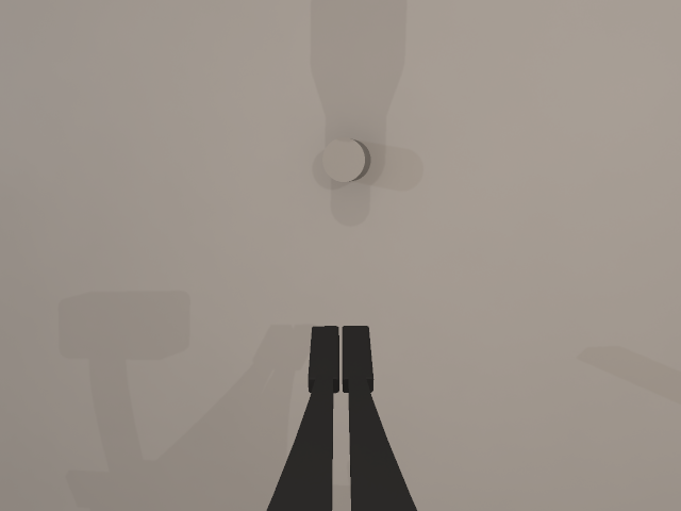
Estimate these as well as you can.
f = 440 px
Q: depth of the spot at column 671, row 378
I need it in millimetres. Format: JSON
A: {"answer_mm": 218}
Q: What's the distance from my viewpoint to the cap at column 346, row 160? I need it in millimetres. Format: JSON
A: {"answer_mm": 219}
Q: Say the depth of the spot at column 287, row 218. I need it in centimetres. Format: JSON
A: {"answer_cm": 25.0}
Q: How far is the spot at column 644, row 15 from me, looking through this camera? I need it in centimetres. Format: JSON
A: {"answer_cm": 19.3}
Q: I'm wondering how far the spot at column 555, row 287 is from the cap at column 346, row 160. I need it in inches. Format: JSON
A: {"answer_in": 4.9}
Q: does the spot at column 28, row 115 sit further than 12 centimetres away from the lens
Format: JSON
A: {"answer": true}
